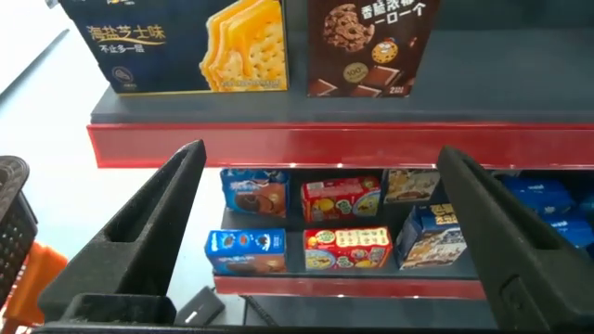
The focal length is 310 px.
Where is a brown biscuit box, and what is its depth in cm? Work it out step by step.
Location: (366, 46)
Edge pixels: (309, 48), (424, 48)
Apparent span = 424 - 309 = 115 px
True span ≈ 8.2 cm
Depth = focal length · true span / apparent span = 310 · 8.2 / 115 = 22.1 cm
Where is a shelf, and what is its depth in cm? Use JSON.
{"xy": [372, 144], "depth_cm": 24.3}
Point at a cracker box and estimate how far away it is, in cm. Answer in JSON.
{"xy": [200, 46], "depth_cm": 23.3}
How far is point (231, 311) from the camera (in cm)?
97.6
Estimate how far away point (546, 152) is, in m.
0.24
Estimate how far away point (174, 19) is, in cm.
21.6
